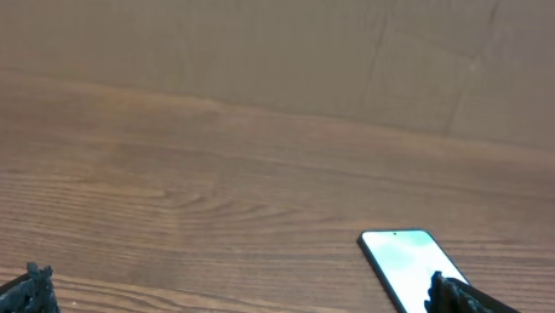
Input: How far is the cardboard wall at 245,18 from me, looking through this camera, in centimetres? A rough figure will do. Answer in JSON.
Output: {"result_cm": 57}
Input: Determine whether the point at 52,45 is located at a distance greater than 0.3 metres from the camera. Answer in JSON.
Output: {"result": true}
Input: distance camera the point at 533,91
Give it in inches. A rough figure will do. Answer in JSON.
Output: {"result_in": 25}
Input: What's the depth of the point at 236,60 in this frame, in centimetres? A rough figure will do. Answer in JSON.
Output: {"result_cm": 59}
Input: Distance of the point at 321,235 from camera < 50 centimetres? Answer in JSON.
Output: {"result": true}
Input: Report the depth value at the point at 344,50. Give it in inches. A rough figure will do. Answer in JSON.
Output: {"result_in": 23}
